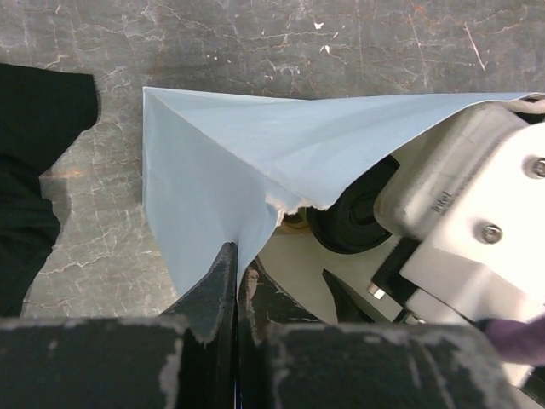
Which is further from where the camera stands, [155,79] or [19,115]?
[155,79]

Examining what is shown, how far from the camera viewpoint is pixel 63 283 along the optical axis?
0.324 meters

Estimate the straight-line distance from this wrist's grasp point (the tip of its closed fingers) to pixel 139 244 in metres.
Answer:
0.231

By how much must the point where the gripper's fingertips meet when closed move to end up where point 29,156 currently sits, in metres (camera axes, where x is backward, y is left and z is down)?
(-0.117, 0.172, -0.056)

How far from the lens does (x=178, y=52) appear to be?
0.330 meters

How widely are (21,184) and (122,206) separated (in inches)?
3.76

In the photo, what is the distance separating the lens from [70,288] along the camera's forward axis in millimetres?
327

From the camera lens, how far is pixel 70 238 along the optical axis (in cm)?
31.9

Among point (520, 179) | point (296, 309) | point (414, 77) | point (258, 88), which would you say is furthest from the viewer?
point (414, 77)

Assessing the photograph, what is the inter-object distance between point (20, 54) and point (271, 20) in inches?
8.89

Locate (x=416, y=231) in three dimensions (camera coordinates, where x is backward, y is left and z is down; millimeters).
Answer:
(-129, -49, 9)

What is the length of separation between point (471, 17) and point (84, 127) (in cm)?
47.0

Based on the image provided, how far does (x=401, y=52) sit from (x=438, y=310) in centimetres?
38.9

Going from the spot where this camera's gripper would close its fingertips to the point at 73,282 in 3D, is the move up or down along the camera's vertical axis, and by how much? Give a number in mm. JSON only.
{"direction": "down", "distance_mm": 54}

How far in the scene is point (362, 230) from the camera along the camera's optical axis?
1.000 feet

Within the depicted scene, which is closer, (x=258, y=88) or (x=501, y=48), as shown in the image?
(x=258, y=88)

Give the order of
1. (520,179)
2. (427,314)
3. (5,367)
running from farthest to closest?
(427,314) → (520,179) → (5,367)

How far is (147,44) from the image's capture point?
0.317 meters

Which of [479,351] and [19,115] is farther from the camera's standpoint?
[19,115]

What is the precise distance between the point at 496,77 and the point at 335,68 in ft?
0.836

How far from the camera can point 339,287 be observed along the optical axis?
0.741 feet

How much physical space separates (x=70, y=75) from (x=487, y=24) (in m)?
0.496

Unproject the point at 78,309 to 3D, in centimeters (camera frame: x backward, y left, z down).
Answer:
(-33.5, 18.5, 10.0)

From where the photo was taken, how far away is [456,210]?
0.116 metres

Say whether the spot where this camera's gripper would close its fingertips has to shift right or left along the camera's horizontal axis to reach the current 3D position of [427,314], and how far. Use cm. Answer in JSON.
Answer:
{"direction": "right", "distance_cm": 6.6}

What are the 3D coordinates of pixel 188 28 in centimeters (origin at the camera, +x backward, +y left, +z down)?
(-33.0, 7.7, -16.1)

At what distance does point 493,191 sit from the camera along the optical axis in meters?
0.109
